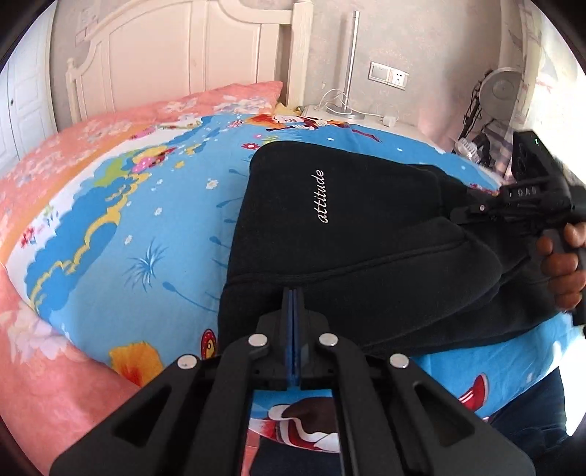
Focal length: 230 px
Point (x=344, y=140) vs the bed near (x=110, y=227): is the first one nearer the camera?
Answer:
no
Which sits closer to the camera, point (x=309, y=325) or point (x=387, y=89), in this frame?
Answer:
point (x=309, y=325)
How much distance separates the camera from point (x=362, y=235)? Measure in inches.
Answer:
about 6.4 inches
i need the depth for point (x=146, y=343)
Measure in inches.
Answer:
about 5.0 inches
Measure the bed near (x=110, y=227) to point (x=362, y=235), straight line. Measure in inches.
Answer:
about 10.9 inches
